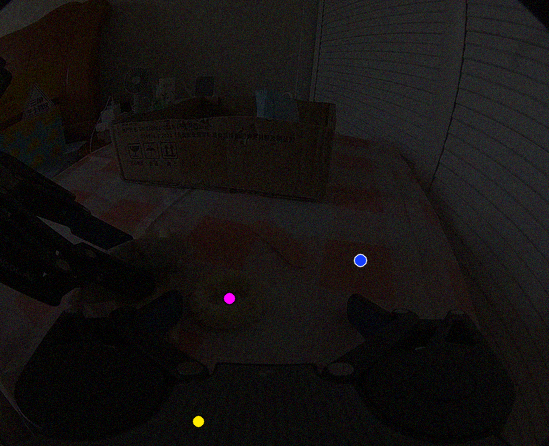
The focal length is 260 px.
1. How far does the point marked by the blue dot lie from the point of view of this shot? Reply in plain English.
The camera depth at the point marked by the blue dot is 19.1 cm.
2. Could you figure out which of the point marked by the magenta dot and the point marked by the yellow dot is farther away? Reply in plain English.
Between the point marked by the magenta dot and the point marked by the yellow dot, the more distant from the lens is the point marked by the magenta dot.
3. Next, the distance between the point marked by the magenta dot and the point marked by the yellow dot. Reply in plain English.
The direct distance between the point marked by the magenta dot and the point marked by the yellow dot works out to 12.1 cm.
